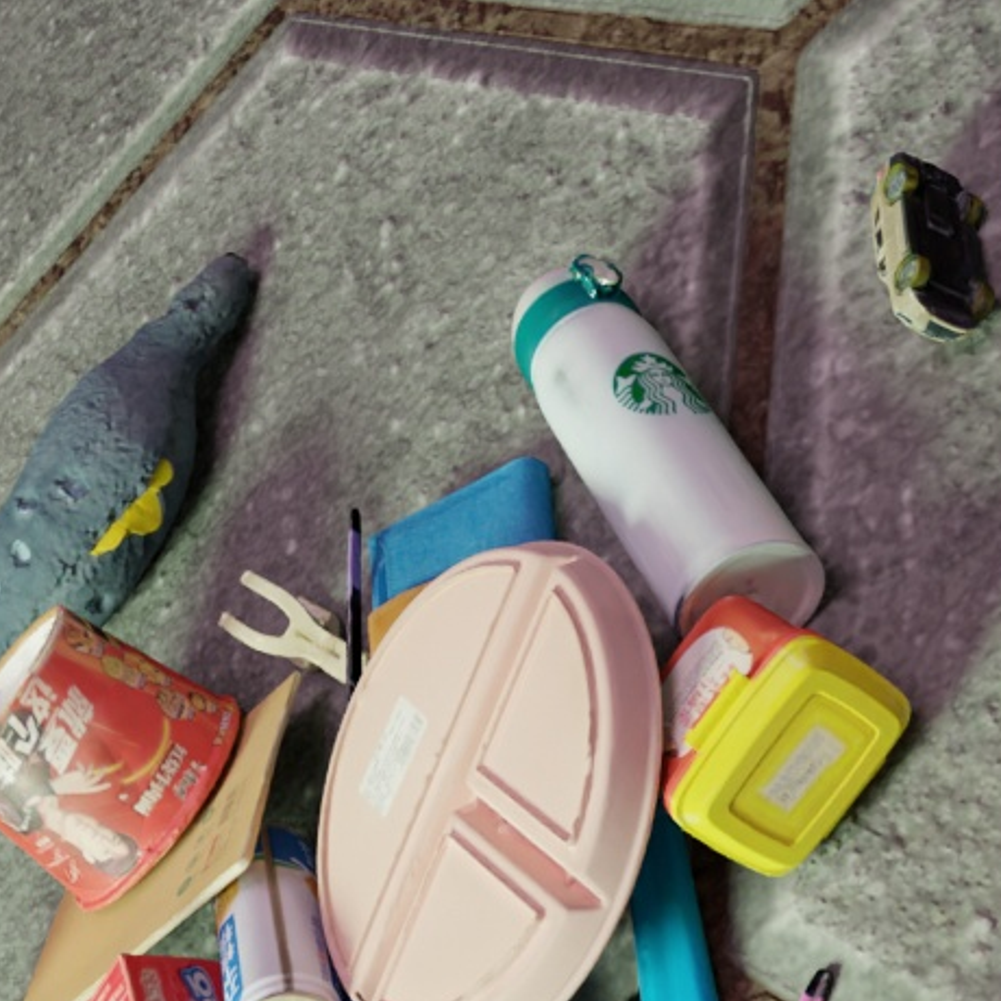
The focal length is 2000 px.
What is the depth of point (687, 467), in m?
0.852
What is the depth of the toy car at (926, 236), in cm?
83.2
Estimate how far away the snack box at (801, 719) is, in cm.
79.3
